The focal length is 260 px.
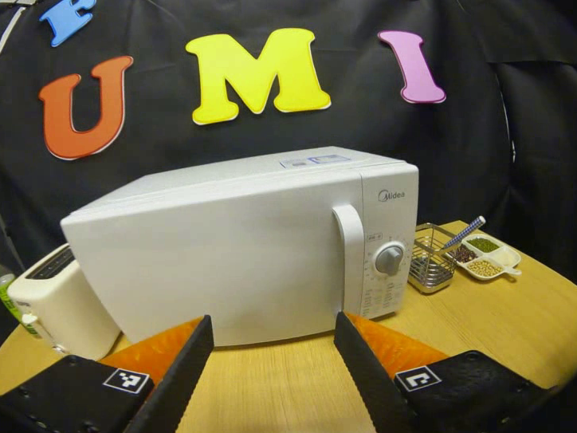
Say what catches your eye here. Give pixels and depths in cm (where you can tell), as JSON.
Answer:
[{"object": "counter", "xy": [487, 319]}, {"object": "vertical handle", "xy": [350, 255], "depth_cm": 24.3}, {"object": "microwave oven", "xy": [247, 255], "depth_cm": 24.2}]

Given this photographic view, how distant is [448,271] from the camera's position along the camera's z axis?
1.232ft

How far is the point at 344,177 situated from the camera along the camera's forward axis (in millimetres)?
235

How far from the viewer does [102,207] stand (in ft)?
0.701

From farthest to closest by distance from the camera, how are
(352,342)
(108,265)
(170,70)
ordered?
1. (170,70)
2. (108,265)
3. (352,342)

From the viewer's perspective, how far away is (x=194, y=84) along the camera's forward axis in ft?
1.635

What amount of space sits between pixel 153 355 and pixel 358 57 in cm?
75.8

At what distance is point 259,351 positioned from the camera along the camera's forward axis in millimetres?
292

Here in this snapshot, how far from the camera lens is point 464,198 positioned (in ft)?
2.309

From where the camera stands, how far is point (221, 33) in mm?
469

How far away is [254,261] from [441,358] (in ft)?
0.641

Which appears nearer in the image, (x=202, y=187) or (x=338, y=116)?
(x=202, y=187)

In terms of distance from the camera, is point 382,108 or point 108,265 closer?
point 108,265

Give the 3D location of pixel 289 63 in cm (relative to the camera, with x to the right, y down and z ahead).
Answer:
(0.7, -42.7, 52.4)

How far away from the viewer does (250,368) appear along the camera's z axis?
264 mm

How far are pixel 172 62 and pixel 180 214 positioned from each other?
52.4cm

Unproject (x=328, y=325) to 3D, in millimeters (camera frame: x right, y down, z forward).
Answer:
(54, 163, 305)

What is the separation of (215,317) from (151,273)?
0.095 metres
